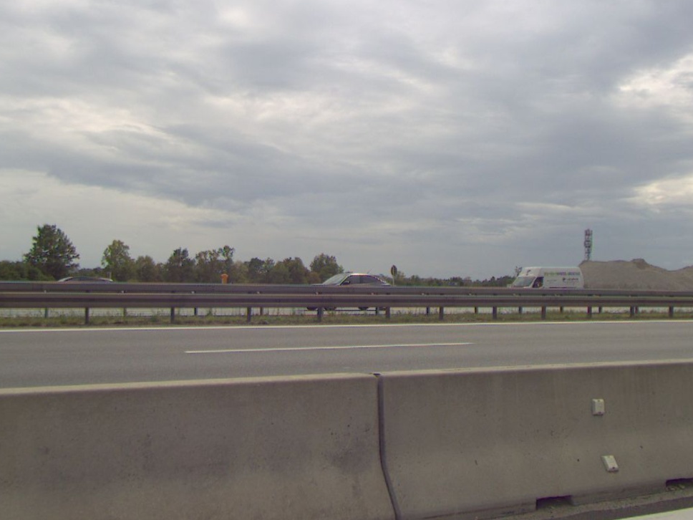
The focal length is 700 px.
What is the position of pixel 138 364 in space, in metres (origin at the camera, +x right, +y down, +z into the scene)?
(-2.85, 1.37, 9.40)

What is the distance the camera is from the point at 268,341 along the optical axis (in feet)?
41.7

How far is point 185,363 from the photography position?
9.76 meters

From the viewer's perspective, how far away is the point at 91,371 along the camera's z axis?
8.81 metres

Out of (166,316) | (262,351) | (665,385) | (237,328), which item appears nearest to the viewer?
(665,385)

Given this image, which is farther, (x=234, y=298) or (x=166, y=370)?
(x=234, y=298)

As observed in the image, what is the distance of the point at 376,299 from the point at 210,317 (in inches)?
184

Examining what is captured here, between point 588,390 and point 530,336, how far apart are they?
10.5m

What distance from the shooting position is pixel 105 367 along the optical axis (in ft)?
30.3

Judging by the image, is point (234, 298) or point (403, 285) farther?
point (403, 285)

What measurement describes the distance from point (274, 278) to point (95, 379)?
1253 cm

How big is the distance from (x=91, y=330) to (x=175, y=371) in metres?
5.14

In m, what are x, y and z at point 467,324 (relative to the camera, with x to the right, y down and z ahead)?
(2.92, 1.52, 17.65)

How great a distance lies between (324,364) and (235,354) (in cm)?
164

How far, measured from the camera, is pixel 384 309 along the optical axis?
19645 mm

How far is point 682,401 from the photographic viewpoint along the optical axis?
217 inches

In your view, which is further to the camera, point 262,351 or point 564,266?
point 564,266

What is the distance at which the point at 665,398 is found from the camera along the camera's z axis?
5375mm

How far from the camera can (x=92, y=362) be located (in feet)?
31.1

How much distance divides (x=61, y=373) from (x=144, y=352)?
199cm

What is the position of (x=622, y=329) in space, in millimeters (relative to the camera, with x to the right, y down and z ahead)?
(6594, 1614, 17723)

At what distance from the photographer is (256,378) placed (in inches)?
345

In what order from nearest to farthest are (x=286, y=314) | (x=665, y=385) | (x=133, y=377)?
1. (x=665, y=385)
2. (x=133, y=377)
3. (x=286, y=314)
